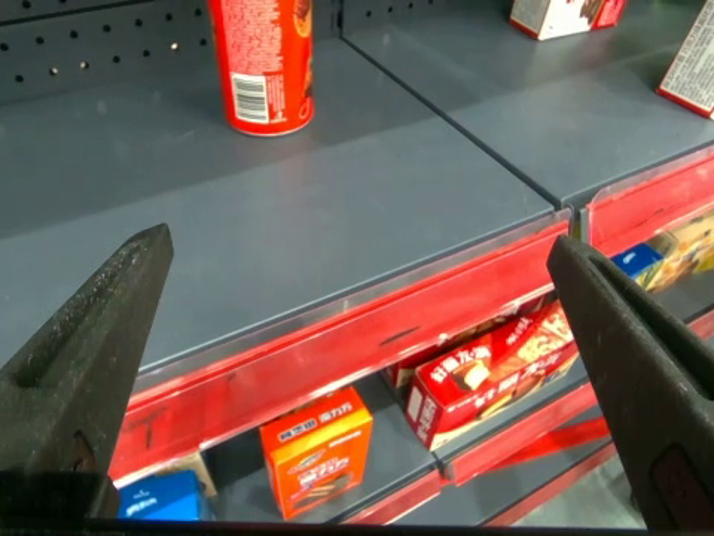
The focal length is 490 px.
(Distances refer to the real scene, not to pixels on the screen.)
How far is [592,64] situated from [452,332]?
307 mm

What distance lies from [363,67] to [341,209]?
0.622 ft

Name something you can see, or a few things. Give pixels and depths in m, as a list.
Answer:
- shelf (290, 194): 0.308 m

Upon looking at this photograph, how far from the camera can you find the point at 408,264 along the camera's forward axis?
0.272 metres

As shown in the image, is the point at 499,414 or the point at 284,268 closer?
the point at 284,268

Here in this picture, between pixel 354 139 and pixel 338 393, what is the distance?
0.826 ft

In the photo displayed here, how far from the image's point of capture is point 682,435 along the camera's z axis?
0.083 m

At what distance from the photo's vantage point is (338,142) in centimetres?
34.9

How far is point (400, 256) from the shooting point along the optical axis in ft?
0.901

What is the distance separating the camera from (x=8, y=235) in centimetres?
26.9

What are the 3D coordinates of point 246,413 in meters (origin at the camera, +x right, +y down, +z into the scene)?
(-0.055, 0.071, 0.239)

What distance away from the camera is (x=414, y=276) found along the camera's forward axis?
0.267m

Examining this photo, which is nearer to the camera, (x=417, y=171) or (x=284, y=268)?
(x=284, y=268)

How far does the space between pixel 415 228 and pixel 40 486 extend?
0.802 ft

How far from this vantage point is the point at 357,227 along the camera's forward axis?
0.290 meters

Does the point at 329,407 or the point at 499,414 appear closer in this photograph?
the point at 329,407

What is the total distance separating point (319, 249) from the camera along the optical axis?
0.902 ft

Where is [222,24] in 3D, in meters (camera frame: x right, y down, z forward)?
(-0.082, -0.148, 0.296)
